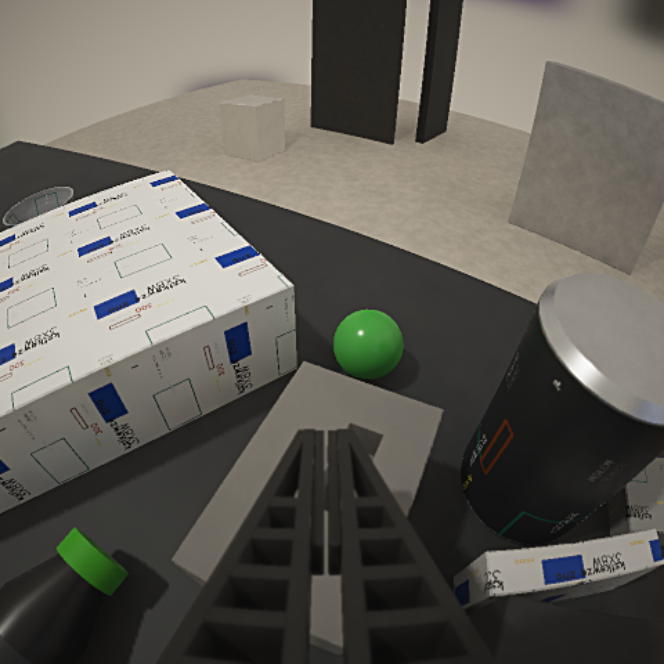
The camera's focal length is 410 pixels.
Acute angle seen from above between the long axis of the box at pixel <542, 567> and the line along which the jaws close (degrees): 4°
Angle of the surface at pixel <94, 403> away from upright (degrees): 0°
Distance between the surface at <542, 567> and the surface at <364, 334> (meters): 0.141 metres
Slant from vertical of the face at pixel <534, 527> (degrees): 0°
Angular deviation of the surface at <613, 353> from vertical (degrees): 90°
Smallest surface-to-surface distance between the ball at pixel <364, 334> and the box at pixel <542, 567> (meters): 0.112 metres
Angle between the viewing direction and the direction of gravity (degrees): 46°
